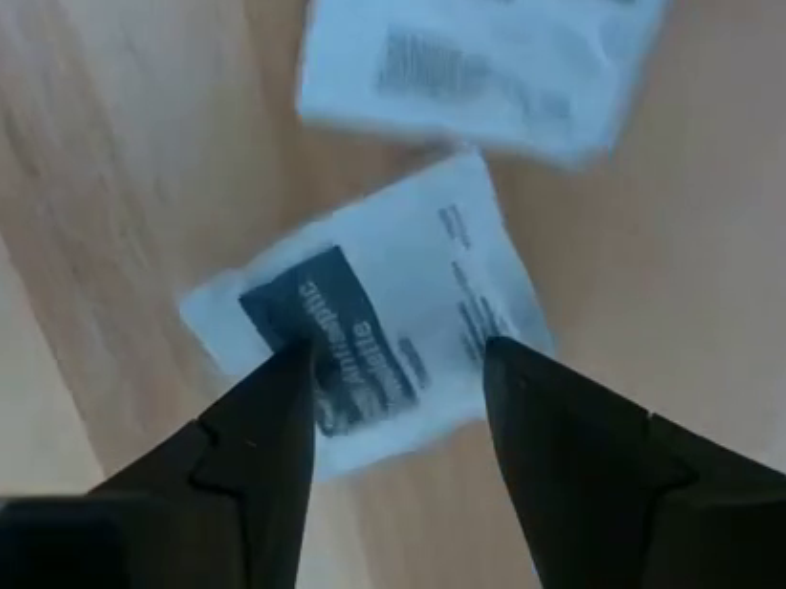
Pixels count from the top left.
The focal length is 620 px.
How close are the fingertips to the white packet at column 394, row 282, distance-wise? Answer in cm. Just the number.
1.5
